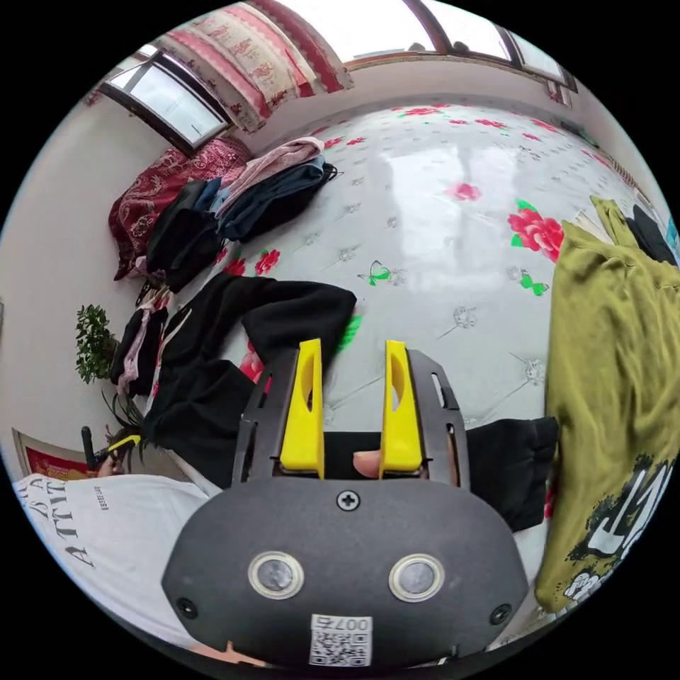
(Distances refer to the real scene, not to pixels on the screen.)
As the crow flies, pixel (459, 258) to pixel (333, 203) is 36 cm.
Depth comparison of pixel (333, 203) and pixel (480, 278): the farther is pixel (333, 203).
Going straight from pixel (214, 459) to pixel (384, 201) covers 65 cm.
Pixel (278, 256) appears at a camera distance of 45 cm.
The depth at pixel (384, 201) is 37 cm.
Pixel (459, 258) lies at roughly 27 cm from the camera.
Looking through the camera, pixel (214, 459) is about 30 cm away.
